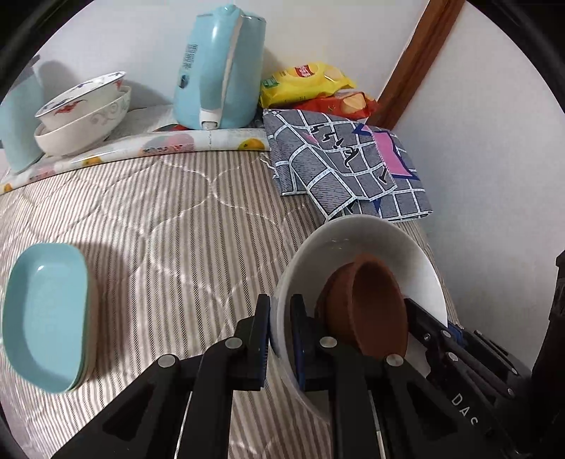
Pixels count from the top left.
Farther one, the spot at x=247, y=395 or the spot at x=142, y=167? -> the spot at x=142, y=167
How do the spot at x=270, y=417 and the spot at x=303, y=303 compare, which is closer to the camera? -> the spot at x=303, y=303
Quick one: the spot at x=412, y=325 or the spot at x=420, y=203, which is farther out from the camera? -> the spot at x=420, y=203
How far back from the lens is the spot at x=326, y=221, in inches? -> 9.1 inches
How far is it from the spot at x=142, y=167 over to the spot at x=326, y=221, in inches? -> 9.9 inches
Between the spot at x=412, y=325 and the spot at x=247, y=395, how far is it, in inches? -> 5.7 inches
